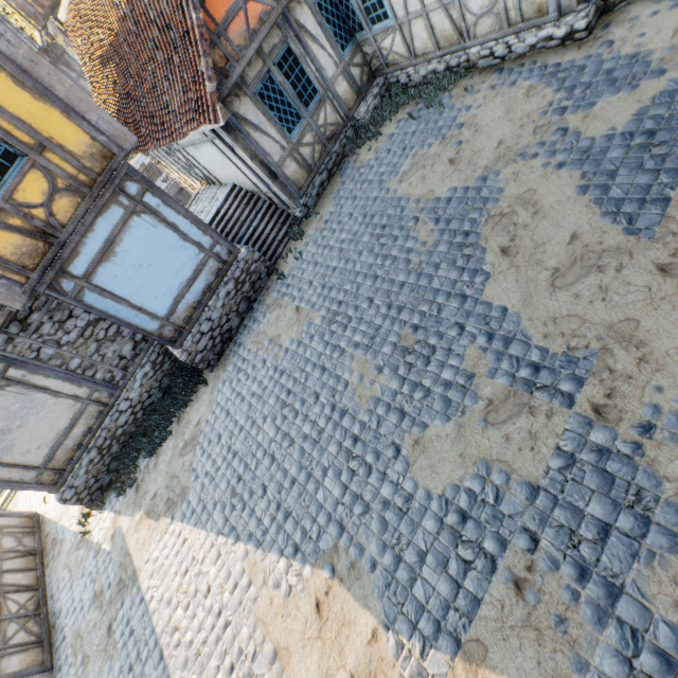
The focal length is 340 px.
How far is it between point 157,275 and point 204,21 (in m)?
5.00

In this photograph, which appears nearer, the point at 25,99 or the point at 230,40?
the point at 25,99

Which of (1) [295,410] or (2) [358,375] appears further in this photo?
(1) [295,410]

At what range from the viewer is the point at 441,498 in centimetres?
462

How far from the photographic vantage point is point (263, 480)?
21.5ft

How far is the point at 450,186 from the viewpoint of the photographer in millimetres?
6922

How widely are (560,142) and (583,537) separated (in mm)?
6089

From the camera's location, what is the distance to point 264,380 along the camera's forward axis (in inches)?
305

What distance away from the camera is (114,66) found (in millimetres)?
9305

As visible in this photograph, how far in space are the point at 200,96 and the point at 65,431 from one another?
8617mm

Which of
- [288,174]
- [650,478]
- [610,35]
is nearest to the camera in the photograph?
[650,478]

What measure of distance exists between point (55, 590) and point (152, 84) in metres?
13.2

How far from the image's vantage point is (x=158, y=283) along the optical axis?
7809 mm

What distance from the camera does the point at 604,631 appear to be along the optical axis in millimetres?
3309

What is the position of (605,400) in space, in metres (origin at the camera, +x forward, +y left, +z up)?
(4.04, -3.18, -0.74)

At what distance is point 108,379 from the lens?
9.12 m

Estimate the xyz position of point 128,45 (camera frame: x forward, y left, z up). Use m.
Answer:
(8.02, 4.98, 6.96)

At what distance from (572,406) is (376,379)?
2.87 metres

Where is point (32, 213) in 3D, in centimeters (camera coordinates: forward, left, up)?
(615, 556, 228)

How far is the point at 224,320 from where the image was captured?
886 cm

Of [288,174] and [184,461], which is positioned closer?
[184,461]

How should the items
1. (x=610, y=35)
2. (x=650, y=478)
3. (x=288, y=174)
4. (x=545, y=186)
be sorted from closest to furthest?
(x=650, y=478), (x=545, y=186), (x=610, y=35), (x=288, y=174)

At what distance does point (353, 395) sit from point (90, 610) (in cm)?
822
